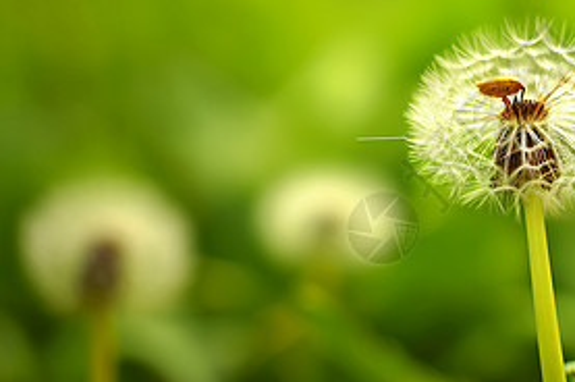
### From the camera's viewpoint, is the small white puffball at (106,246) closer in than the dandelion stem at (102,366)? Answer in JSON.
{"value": false}

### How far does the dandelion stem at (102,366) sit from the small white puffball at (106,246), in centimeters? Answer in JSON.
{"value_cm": 8}

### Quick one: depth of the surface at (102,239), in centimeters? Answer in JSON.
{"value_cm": 39}

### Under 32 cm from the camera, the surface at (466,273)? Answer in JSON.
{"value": false}

